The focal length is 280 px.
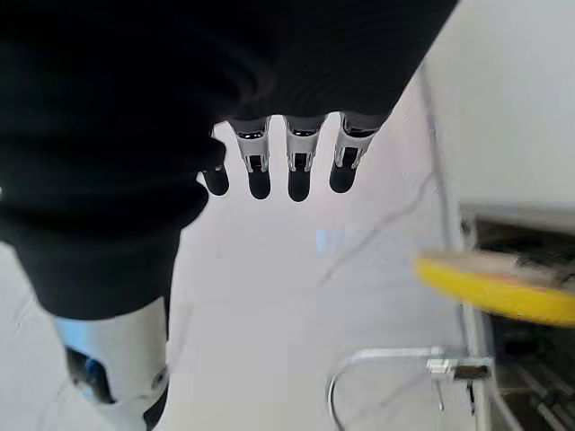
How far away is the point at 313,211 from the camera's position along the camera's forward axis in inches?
27.01

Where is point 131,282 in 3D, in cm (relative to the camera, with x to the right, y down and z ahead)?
(-2.9, 1.1, 5.8)

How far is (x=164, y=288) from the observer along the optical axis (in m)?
0.067

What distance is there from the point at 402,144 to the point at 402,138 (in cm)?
1.2

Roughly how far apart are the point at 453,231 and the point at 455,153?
17.0 centimetres

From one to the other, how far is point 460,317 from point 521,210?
40.0 centimetres

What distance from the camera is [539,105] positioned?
0.919 feet

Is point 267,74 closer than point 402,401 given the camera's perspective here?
Yes

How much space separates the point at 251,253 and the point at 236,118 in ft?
2.026

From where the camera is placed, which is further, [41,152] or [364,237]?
[364,237]

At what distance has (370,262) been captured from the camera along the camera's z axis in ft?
2.223

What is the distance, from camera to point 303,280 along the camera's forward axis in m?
0.700

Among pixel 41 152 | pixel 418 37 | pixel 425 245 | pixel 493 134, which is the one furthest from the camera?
pixel 425 245

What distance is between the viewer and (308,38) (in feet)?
0.203

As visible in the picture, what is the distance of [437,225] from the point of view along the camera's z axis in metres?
0.641

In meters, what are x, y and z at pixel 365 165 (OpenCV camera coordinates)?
(0.212, -0.150, 0.656)

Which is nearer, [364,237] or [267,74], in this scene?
[267,74]

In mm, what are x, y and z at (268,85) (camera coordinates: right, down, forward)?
(-1, -39, 76)

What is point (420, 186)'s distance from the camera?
2.092ft

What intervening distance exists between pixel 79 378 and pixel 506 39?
0.490m

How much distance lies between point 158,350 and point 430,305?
2.370ft

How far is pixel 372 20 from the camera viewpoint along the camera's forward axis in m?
0.060

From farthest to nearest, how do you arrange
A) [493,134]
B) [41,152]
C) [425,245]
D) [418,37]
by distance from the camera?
[425,245]
[493,134]
[418,37]
[41,152]
